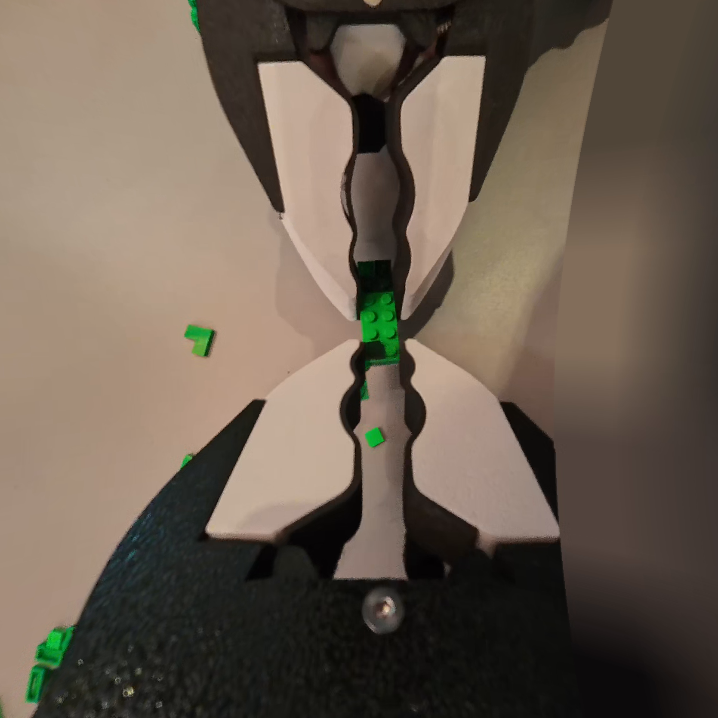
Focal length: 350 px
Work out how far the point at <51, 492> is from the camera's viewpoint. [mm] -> 210 millimetres
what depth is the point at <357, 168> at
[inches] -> 8.2 inches
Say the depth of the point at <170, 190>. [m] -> 0.230 metres
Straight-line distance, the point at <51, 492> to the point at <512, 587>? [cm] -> 25.7 centimetres
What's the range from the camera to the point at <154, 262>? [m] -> 0.223 metres
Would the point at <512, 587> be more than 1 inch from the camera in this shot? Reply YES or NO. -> YES
